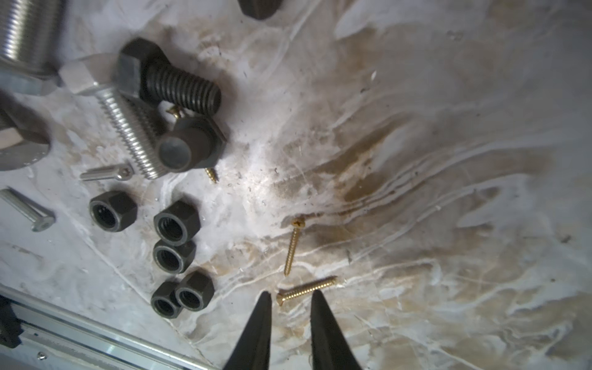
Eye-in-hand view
If the wrist turned the camera away from the black hex bolt @ (149, 80), would it be turning right or left? Answer in JSON.
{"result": "right"}
Which side of the thin brass screw @ (284, 296), right or left from the camera's view, is farther from the black hex bolt @ (149, 80) for a hand to reach in? Answer in JSON.
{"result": "right"}
Listing the thin brass screw @ (284, 296) and the silver bolt @ (120, 172) by position from left to right, someone accidentally reversed the order. Which ended up last, the thin brass screw @ (284, 296) or the silver bolt @ (120, 172)? Answer in JSON.
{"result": "the silver bolt"}
Turning the image 90 degrees clockwise, in which half would the silver threaded screw @ (130, 124) land, bottom or top? Answer in JSON.
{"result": "top"}
Sliding the silver bolt @ (120, 172) straight sideways out of the frame, which way is the longer trip, left or right? Answer in JSON.
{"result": "right"}
If pixel size alone were used to judge real size, would that method overestimate or underestimate the black hex bolt @ (149, 80) relative to the thin brass screw @ (284, 296)? Answer in JSON.
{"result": "overestimate"}
